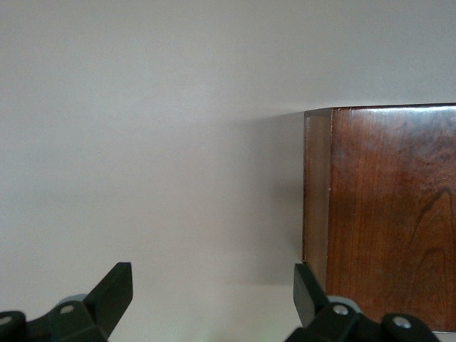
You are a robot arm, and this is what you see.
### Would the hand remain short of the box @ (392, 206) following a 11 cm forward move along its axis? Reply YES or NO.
YES

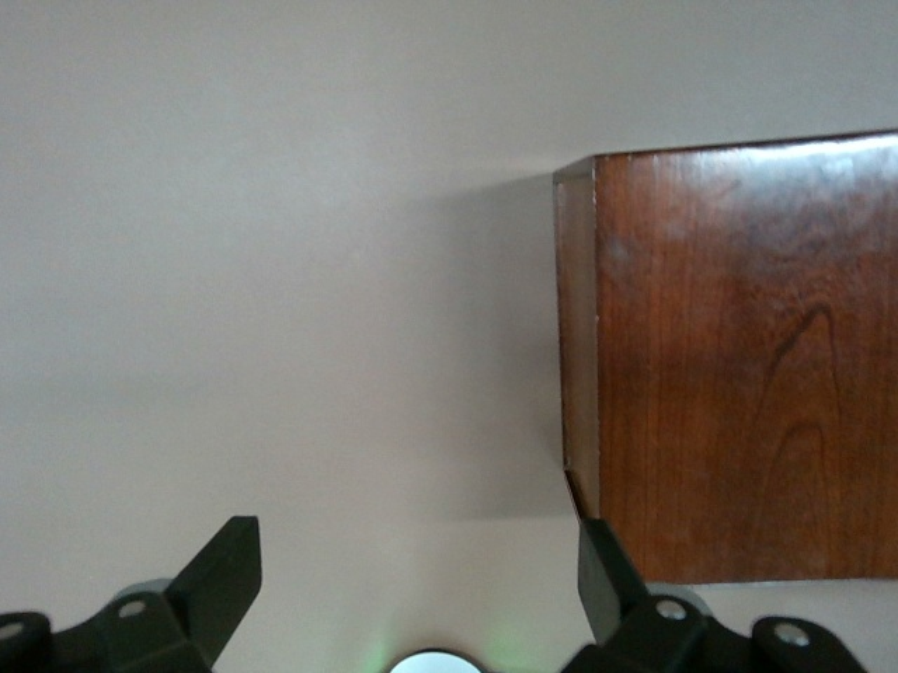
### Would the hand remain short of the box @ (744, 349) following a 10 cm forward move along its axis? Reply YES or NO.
YES

